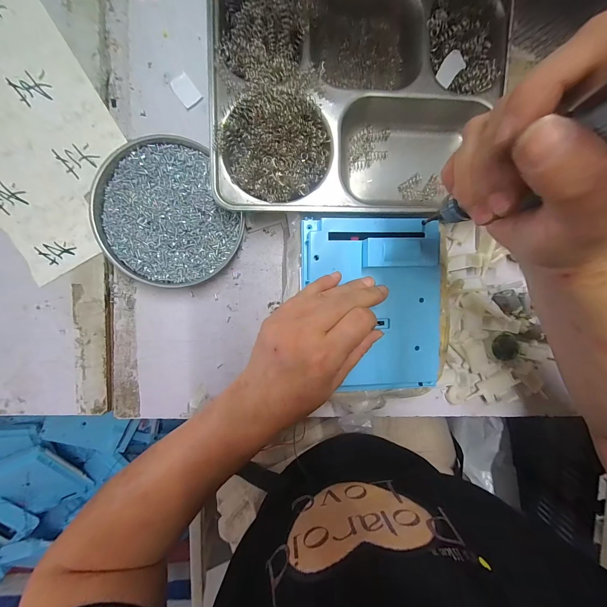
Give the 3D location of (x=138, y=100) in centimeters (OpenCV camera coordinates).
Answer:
(-16.3, -20.0, 27.2)

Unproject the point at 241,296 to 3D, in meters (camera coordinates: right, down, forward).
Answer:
(-0.067, -0.008, 0.296)

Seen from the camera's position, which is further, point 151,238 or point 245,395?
point 151,238

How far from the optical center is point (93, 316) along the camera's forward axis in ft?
0.899

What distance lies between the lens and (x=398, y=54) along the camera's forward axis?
0.279 meters

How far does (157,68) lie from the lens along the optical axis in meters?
0.272

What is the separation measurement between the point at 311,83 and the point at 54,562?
0.449 m

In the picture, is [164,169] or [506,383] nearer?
[164,169]

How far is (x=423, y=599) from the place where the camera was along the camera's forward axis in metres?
0.151

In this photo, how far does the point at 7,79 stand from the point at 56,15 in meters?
0.074

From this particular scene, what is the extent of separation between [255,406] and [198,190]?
0.692 ft

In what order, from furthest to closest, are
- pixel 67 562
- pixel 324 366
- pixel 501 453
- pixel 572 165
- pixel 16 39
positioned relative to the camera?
pixel 501 453 > pixel 16 39 > pixel 67 562 > pixel 324 366 > pixel 572 165

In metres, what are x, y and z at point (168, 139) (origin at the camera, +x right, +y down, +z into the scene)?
(-0.127, -0.153, 0.258)

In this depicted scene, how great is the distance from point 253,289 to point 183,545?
0.639 m

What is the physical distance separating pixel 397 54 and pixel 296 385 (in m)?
0.336

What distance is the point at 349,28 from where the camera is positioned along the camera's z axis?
27.6cm

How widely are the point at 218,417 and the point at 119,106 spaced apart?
311mm

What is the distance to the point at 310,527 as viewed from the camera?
0.201m

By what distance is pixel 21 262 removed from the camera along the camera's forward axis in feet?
0.887

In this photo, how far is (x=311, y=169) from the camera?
25.7 centimetres

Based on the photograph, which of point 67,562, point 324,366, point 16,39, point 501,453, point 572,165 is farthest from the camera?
point 501,453

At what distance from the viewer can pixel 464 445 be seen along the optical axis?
2.247 feet
